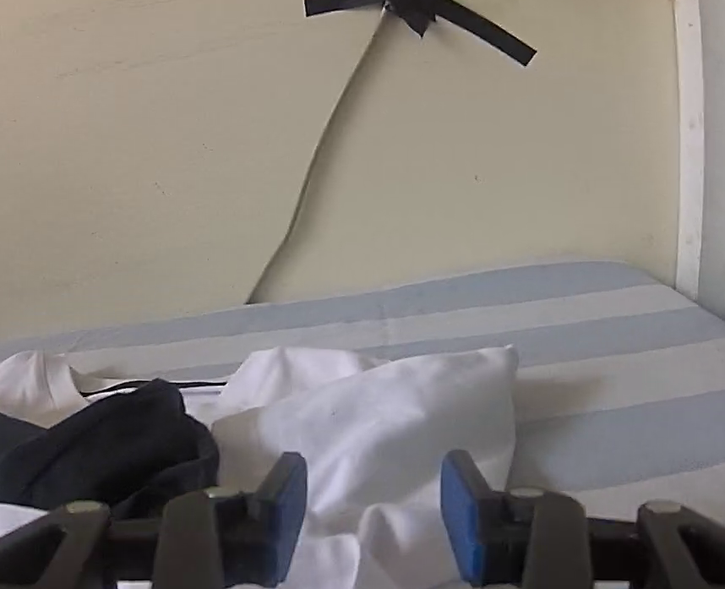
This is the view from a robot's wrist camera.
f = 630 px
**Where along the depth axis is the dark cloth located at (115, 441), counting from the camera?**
20.3 cm

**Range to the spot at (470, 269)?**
52.8 cm

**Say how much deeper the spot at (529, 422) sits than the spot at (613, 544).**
19.9 cm

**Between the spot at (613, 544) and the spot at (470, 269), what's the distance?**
45.1 cm

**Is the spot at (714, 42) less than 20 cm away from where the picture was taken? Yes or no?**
no

